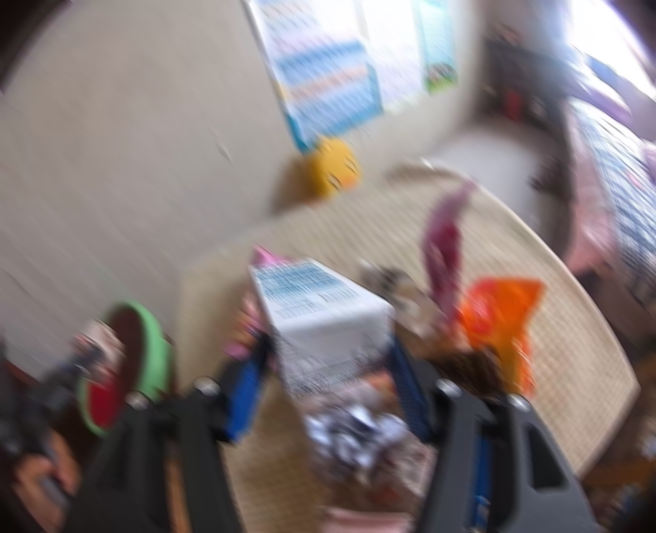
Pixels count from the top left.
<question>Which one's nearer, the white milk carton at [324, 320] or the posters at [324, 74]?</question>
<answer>the white milk carton</answer>
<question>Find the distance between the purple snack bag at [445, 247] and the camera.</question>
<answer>roughly 20.4 cm</answer>
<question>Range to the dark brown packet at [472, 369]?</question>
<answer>roughly 15.6 cm</answer>
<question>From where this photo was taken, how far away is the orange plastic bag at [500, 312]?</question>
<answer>roughly 16.1 cm</answer>
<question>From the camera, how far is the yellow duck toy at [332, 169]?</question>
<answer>roughly 65.9 cm</answer>
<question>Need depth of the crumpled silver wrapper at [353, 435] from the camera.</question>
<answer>roughly 14.9 cm</answer>
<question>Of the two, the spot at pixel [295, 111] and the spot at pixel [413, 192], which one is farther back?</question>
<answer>the spot at pixel [295, 111]</answer>
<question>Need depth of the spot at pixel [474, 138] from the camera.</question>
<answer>roughly 126.5 cm</answer>
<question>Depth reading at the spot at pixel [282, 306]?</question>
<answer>roughly 10.7 cm</answer>
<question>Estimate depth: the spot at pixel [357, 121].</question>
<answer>roughly 72.7 cm</answer>
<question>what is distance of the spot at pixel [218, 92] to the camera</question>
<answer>roughly 40.7 cm</answer>
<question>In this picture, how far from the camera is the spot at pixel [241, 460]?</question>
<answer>roughly 19.4 cm</answer>
